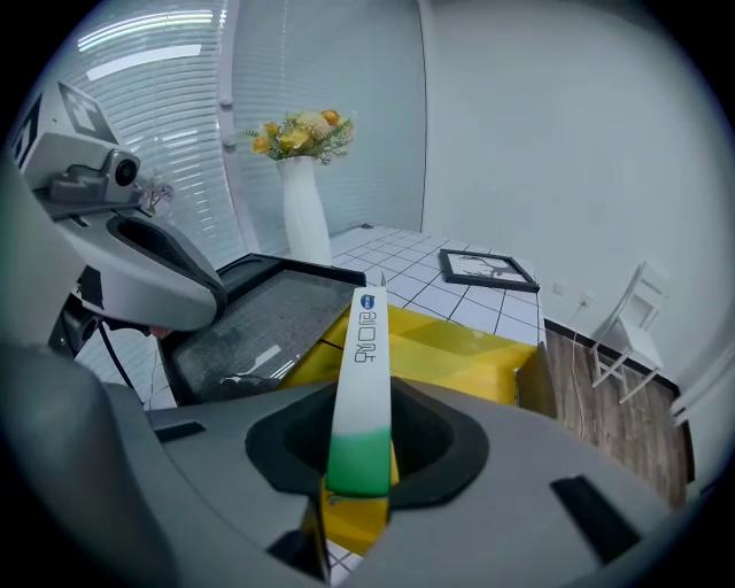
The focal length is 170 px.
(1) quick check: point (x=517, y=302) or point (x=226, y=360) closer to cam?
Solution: point (x=226, y=360)
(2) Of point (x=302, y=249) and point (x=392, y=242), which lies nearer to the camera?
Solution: point (x=302, y=249)
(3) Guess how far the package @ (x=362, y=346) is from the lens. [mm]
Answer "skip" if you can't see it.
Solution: 95
